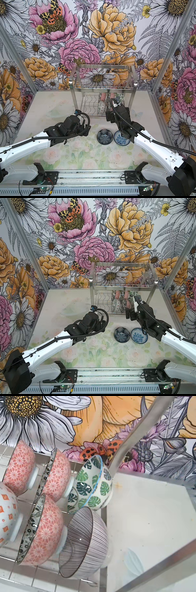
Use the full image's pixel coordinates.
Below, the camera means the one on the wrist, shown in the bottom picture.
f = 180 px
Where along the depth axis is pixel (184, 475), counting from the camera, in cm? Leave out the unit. 65.5
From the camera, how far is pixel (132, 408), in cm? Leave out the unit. 48.5
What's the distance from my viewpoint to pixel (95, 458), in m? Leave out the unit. 0.373
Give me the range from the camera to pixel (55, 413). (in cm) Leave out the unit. 46.6
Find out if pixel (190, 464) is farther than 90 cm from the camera No
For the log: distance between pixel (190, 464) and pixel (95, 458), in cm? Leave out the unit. 36.1
